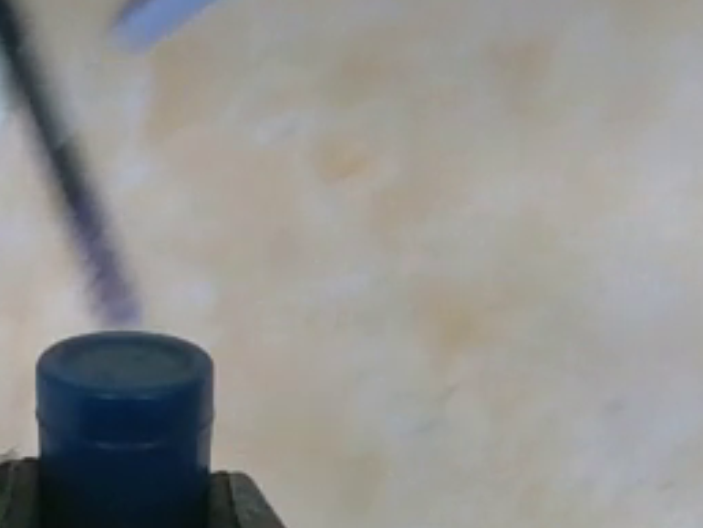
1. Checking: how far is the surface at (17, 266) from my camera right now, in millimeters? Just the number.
340
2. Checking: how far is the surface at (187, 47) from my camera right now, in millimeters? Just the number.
309
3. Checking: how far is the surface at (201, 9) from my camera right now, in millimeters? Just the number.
303
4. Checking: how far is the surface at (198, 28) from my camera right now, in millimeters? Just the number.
307
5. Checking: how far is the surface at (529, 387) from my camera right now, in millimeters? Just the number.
304
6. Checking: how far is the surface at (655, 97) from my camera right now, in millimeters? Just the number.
281
